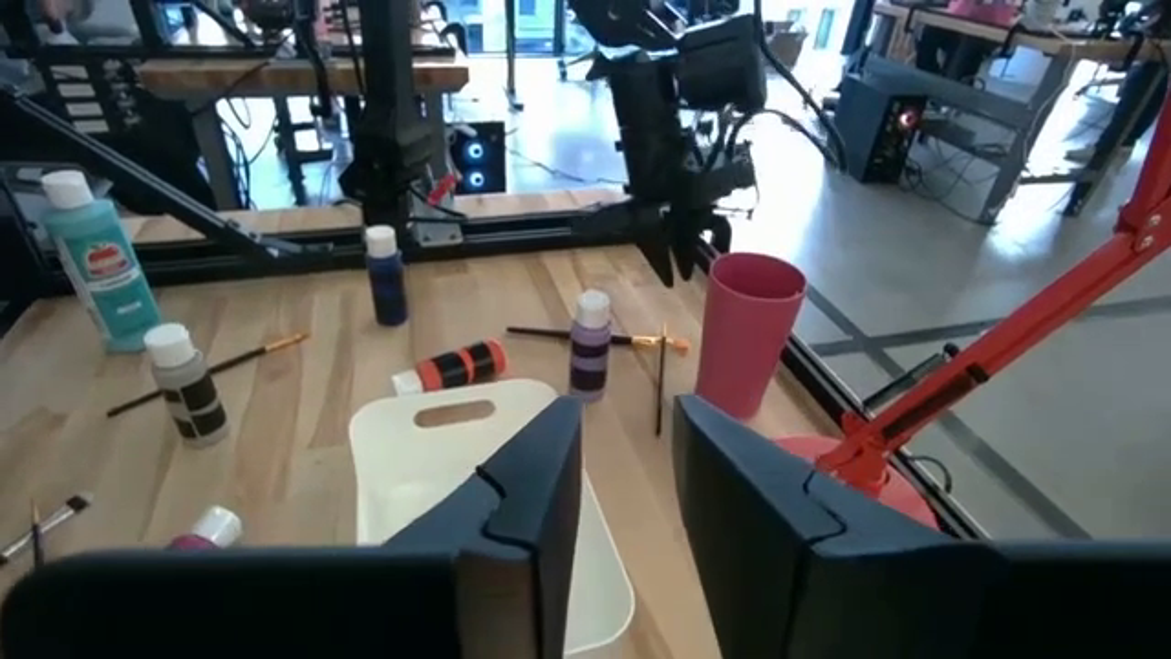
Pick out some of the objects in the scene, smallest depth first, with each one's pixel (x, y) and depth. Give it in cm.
1. red desk lamp: [1142, 229], 31.6 cm
2. paintbrush: [75, 504], 41.1 cm
3. white plastic cutting board: [403, 469], 43.0 cm
4. pink plastic cup: [752, 301], 44.9 cm
5. purple paint bottle: [591, 324], 48.5 cm
6. teal paint bottle: [96, 253], 49.4 cm
7. orange paint bottle: [482, 361], 52.9 cm
8. paintbrush: [681, 346], 59.6 cm
9. black computer tower: [478, 152], 244.2 cm
10. black computer tower: [875, 123], 318.0 cm

